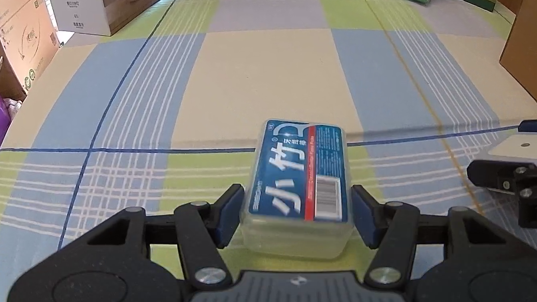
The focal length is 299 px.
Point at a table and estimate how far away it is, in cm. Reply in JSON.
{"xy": [264, 71], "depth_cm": 27.2}
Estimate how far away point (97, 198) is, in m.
0.17
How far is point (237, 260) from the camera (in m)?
0.15
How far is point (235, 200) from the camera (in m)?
0.12
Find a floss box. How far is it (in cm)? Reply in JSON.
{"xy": [300, 172], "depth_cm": 14.4}
